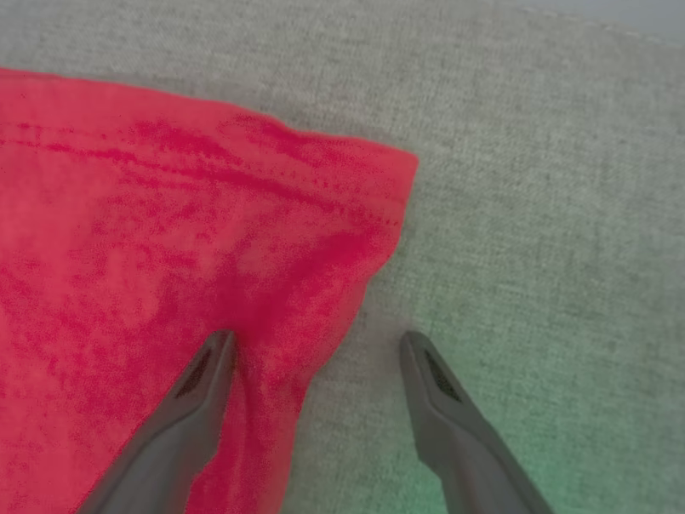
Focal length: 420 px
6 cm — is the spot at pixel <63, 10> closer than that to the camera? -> No
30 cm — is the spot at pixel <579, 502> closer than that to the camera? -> Yes
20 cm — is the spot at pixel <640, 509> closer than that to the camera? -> Yes
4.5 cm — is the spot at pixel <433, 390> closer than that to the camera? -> No
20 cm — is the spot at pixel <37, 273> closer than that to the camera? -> Yes
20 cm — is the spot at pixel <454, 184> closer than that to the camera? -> Yes
